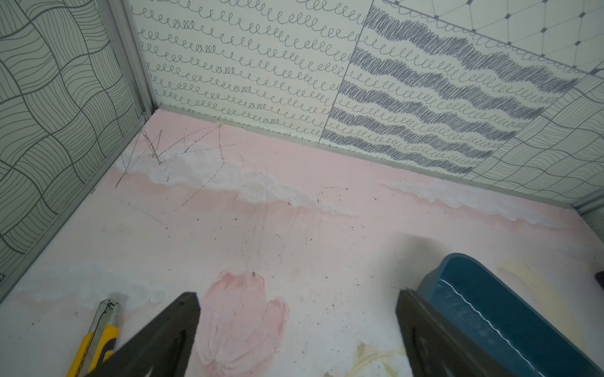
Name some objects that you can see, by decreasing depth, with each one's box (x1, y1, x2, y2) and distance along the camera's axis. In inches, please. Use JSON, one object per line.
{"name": "blue plastic bin", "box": [417, 254, 604, 377], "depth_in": 12.7}
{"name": "yellow utility knife", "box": [67, 299, 121, 377], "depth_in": 8.2}

